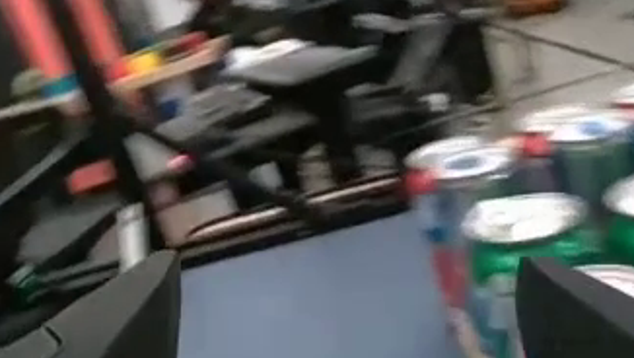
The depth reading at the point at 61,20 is 76cm.
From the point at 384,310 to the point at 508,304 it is 30cm.
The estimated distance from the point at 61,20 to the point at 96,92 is 10cm.
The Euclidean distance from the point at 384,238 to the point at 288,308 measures 16cm.
